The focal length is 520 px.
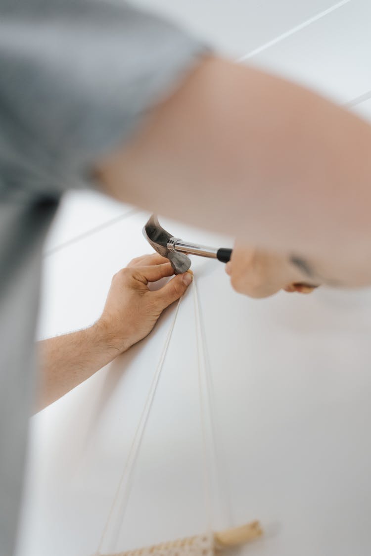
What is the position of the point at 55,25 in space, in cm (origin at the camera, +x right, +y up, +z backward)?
(-9, 17, -34)

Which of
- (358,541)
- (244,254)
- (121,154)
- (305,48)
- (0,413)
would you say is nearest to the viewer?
(121,154)

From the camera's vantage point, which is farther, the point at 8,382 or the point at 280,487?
the point at 280,487

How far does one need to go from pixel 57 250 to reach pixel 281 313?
939 millimetres

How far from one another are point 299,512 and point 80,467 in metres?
0.50

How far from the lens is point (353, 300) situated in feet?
2.73

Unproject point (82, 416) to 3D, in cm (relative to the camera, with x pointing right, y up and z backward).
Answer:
(-23, -30, -114)

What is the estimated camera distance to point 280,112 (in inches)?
14.1

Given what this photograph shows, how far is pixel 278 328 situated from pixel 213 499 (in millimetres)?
295

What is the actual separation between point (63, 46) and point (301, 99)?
168mm

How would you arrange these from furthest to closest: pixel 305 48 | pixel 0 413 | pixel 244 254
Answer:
1. pixel 305 48
2. pixel 244 254
3. pixel 0 413

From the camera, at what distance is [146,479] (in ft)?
2.93

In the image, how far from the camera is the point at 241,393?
34.1 inches

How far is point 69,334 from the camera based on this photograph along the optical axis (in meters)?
1.17

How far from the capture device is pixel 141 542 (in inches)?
32.7

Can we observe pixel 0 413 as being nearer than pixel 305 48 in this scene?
Yes

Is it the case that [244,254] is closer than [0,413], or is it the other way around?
[0,413]

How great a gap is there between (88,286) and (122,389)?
0.40m

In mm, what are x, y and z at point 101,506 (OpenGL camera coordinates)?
(-151, -411, -932)

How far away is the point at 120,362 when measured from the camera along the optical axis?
1.14 meters

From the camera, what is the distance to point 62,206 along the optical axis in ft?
1.51

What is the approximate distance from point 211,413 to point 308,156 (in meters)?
0.60

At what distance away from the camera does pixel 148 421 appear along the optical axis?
975 millimetres
